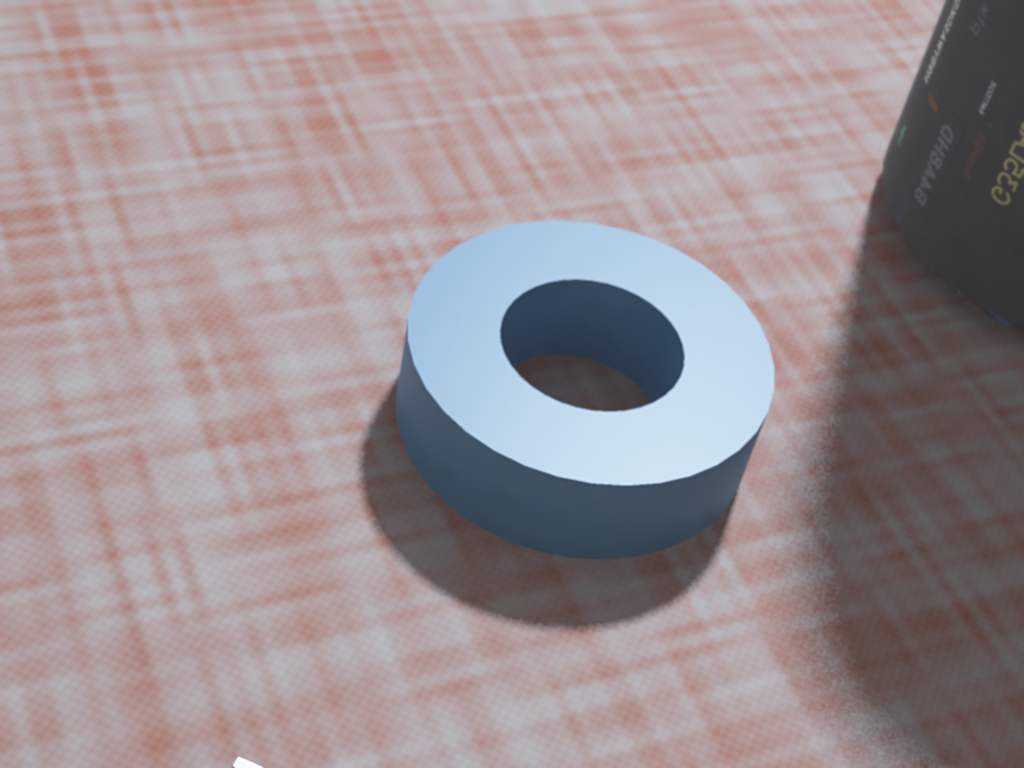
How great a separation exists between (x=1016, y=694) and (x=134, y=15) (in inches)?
8.96

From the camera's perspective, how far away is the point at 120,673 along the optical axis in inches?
9.75

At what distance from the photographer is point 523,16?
0.39m

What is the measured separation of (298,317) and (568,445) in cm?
6.5

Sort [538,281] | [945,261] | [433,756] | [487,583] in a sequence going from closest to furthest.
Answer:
[433,756] → [487,583] → [538,281] → [945,261]

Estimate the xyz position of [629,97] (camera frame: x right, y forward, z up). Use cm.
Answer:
(2.6, 36.9, 6.3)

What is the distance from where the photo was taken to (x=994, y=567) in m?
0.29

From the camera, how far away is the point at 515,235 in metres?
0.30

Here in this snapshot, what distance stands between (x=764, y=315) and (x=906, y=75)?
0.10 m

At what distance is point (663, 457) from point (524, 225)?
5.8cm

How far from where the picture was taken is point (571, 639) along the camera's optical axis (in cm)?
26.5

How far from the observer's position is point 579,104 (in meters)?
0.36

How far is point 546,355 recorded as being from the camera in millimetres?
308

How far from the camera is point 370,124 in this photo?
0.35m

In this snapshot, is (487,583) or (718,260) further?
(718,260)

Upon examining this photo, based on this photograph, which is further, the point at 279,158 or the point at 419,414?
the point at 279,158

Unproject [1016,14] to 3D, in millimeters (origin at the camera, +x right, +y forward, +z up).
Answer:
(90, 298, 66)

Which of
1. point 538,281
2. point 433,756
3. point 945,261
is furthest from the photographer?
point 945,261

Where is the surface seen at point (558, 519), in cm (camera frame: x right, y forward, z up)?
(0.7, 27.0, -2.2)

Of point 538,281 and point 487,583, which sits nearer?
point 487,583

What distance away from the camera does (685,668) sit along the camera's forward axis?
26.4 cm

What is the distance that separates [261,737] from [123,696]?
0.02m

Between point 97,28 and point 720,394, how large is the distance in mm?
164
